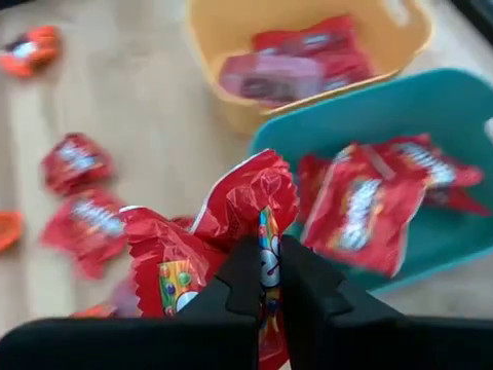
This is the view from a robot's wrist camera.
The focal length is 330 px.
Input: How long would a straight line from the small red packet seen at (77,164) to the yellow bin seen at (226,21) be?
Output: 21.0 cm
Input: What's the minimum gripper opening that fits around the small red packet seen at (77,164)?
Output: 6.3 cm
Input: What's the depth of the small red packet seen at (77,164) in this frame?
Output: 31.7 cm
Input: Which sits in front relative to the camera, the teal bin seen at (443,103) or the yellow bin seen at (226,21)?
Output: the teal bin
